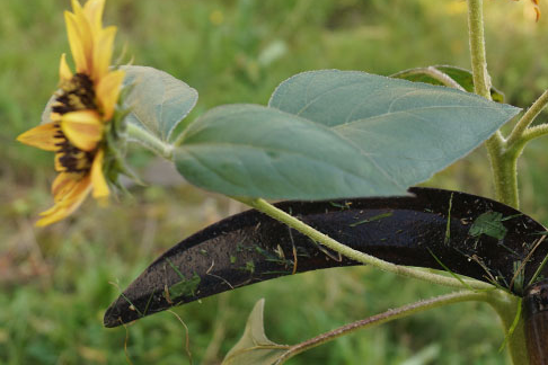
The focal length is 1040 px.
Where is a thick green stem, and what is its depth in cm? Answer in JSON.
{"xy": [359, 255], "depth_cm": 50.7}
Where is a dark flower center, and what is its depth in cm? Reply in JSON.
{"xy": [68, 104], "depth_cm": 46.6}
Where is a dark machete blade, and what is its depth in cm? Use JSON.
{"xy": [361, 229], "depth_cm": 53.1}
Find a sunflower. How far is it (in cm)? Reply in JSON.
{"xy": [80, 113], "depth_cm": 42.9}
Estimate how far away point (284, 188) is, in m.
0.403
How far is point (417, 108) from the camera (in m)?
0.470
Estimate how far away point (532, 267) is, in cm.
50.4
